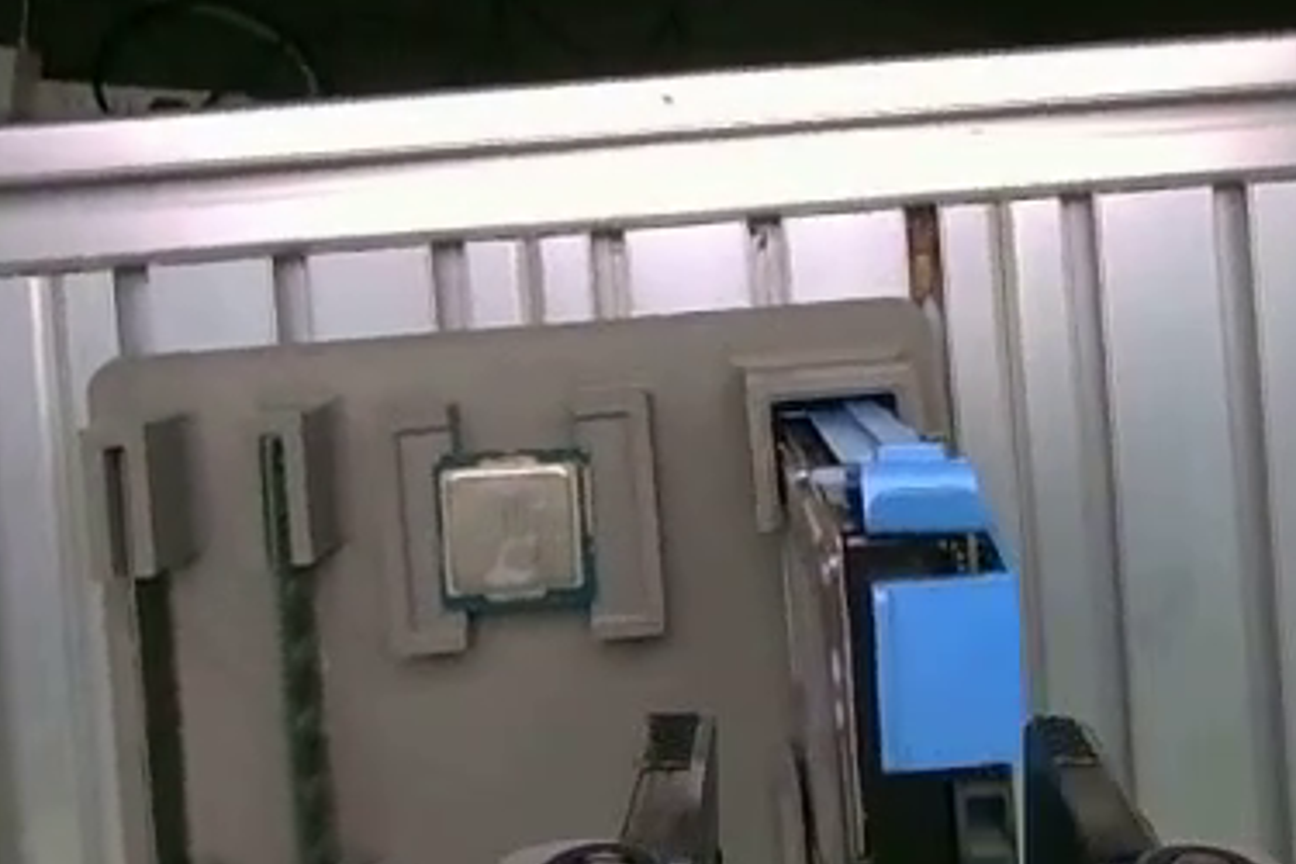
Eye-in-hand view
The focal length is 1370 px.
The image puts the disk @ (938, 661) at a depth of 0.187 meters.
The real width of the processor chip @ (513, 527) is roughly 0.036 meters.
